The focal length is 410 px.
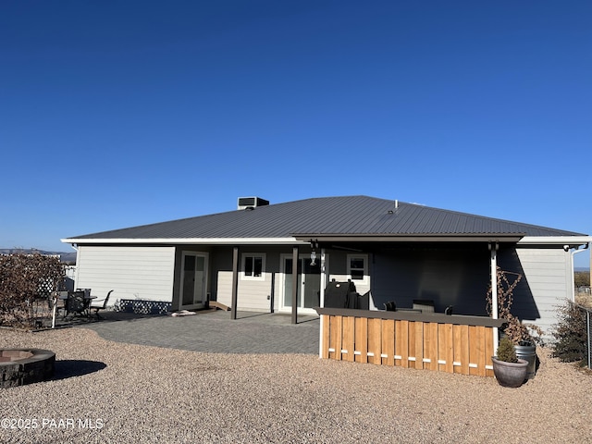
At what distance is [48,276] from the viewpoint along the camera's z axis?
33.4 ft

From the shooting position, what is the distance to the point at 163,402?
4832 mm

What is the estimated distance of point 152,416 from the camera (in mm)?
4344

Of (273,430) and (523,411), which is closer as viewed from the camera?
(273,430)

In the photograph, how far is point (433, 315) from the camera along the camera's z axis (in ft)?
23.0

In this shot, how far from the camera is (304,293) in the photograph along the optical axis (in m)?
13.9

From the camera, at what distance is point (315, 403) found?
4988mm

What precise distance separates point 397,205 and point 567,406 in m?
9.68

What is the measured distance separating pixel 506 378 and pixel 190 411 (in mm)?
4538

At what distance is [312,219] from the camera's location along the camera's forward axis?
13.9 metres

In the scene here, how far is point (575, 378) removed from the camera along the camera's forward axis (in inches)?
258

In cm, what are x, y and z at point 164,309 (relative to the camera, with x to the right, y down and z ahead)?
(-445, 295, 1374)

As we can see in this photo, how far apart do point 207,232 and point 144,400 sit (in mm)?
9172

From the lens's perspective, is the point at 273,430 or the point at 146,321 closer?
the point at 273,430

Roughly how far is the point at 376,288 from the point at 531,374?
5.31m

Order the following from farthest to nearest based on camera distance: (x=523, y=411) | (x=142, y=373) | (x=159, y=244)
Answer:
(x=159, y=244) > (x=142, y=373) > (x=523, y=411)

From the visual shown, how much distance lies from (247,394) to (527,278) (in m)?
7.67

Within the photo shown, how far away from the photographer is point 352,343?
7480 mm

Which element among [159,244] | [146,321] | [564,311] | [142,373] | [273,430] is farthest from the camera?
[159,244]

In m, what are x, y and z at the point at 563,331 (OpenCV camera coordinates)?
(5.45, 2.23, 8.29)

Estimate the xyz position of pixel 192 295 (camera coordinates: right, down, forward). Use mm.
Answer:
(-3705, 2641, 14617)

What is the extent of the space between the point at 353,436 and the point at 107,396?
3069 mm

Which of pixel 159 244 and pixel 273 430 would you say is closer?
pixel 273 430
